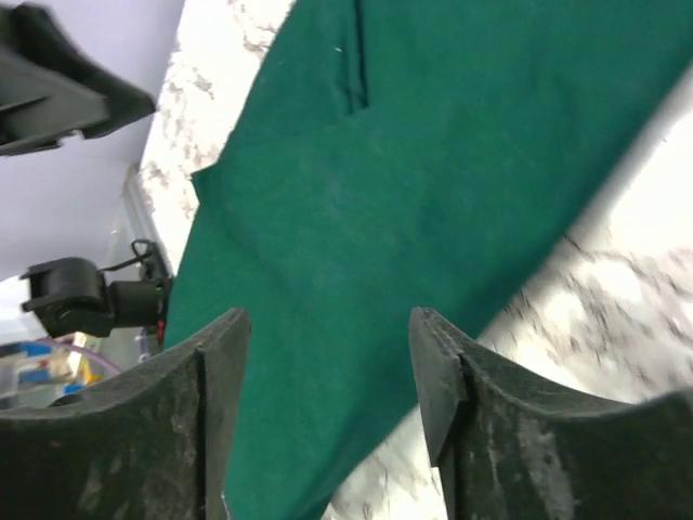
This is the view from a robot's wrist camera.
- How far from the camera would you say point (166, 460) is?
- Around 0.08 metres
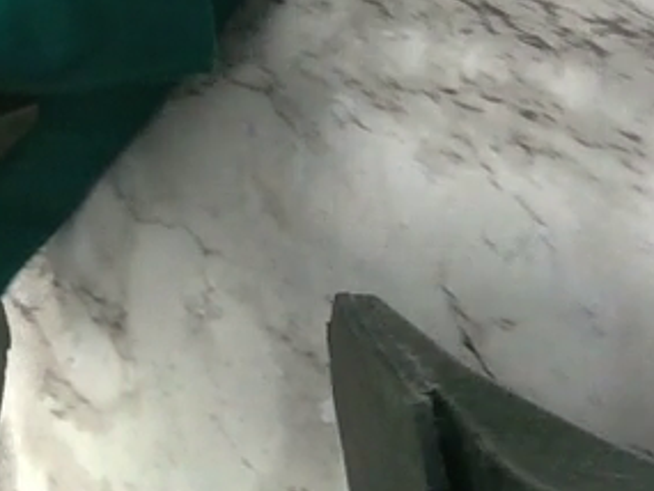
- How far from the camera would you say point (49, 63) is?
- Around 0.20 metres
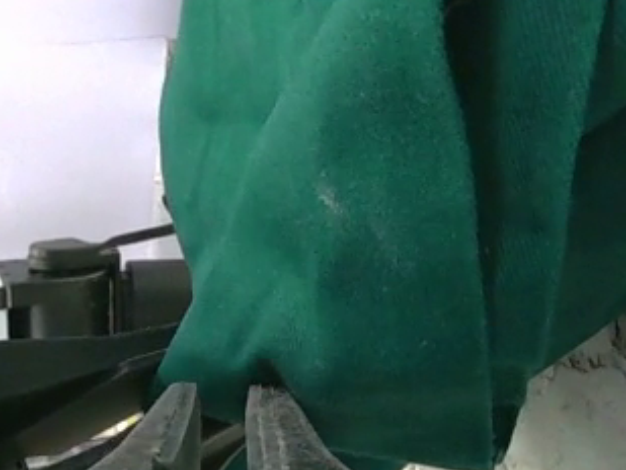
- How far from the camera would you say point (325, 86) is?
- Around 0.11 metres
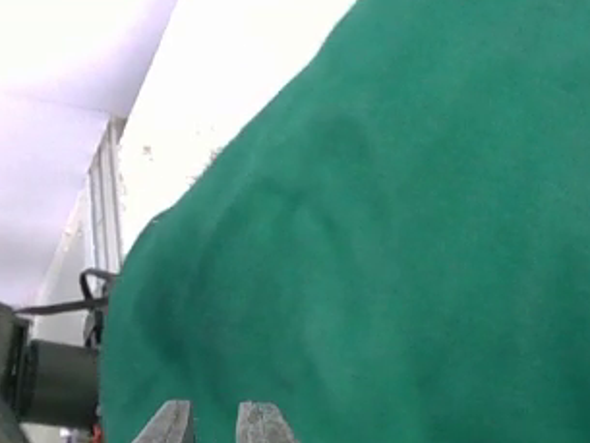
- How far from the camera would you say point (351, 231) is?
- Around 0.21 metres
